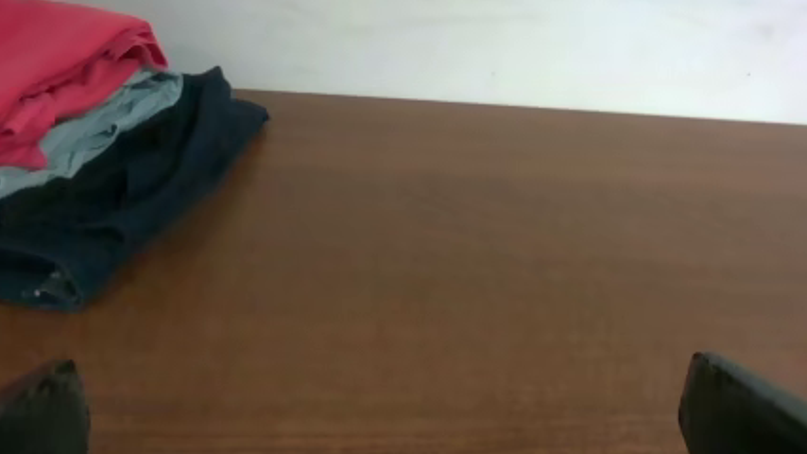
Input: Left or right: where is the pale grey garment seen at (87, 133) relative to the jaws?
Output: left
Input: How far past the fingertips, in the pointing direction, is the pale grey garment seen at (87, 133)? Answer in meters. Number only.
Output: 0.303
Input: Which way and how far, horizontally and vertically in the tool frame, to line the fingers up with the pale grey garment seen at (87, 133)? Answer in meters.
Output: 0.200 left; 0.083 down
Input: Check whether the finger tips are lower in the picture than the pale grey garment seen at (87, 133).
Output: yes
